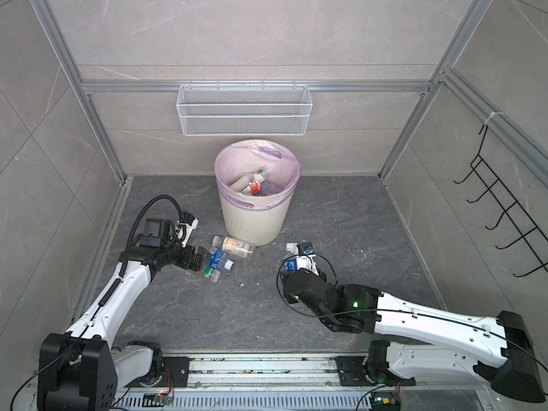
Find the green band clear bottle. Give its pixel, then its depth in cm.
(214, 275), 88.5 cm
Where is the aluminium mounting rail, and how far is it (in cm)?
(303, 370), 76.5 cm
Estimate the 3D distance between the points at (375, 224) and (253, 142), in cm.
58.1
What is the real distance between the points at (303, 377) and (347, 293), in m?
0.365
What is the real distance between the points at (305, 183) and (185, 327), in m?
0.741
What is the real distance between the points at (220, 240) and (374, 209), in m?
0.644
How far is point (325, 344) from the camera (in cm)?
80.1
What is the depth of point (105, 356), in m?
0.411
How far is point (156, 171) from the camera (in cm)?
125.4
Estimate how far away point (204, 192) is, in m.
1.167
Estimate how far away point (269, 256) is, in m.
0.982
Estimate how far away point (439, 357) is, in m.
0.543
